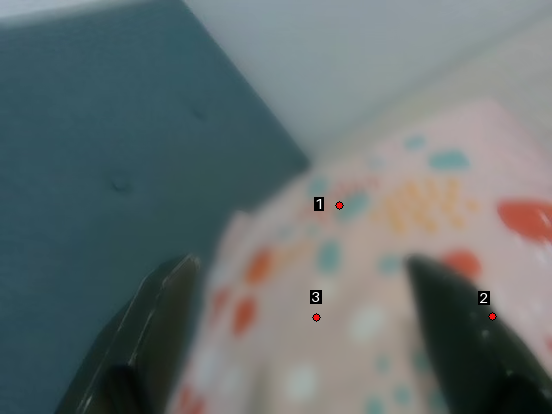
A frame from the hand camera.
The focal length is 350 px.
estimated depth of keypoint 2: 78 millimetres
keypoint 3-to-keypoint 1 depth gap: 103 millimetres
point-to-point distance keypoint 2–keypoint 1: 232 millimetres
